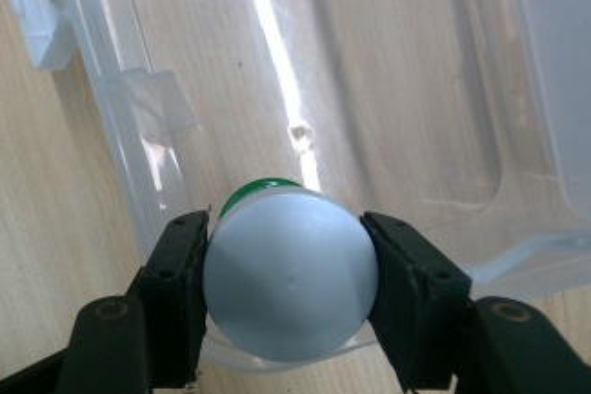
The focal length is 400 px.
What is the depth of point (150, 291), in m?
0.074
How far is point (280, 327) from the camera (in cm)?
8.9
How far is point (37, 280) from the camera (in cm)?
21.7
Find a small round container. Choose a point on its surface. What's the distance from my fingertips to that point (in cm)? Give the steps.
Where the fingertips would meet: at (281, 240), depth ≈ 11.2 cm
Small round container: at (288, 276), depth ≈ 8.7 cm
Forward = object depth - fingertip depth = 8.7 - 11.2 = -2.5 cm
Right of the fingertips ≈ 0.0 cm
Down from the fingertips ≈ 0.7 cm
Distance = √(forward² + right² + down²) = √((-2.5)² + 0.0² + 0.7²) = 2.6 cm
